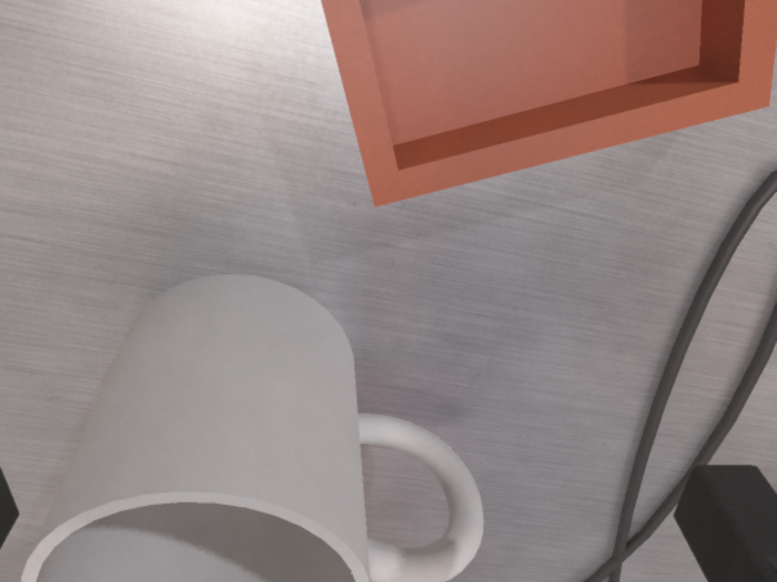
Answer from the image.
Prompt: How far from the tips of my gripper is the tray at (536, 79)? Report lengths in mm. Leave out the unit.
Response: 119

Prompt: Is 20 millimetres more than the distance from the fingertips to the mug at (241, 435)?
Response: No.

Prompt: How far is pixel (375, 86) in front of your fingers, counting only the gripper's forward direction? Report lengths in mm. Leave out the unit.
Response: 81

